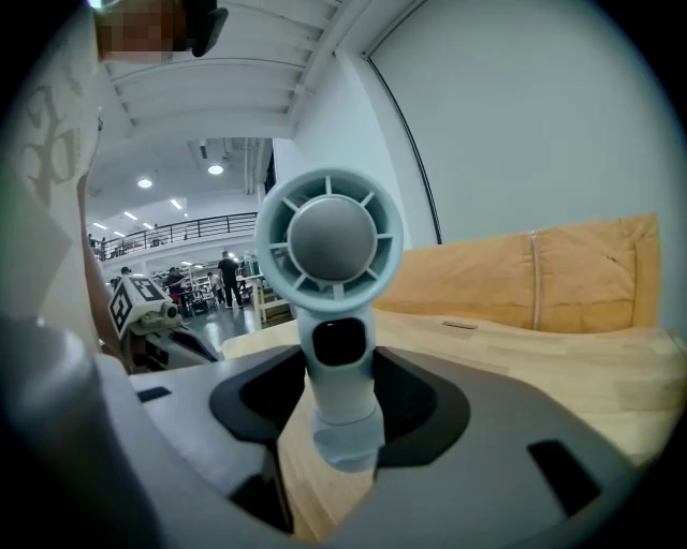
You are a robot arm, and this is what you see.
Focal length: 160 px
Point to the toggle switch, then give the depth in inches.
Can't see any toggle switch.

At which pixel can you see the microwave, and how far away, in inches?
No microwave in this image.

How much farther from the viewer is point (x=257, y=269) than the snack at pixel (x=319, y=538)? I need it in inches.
Snack not found.

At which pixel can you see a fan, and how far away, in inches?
(x=330, y=241), 2.7 in

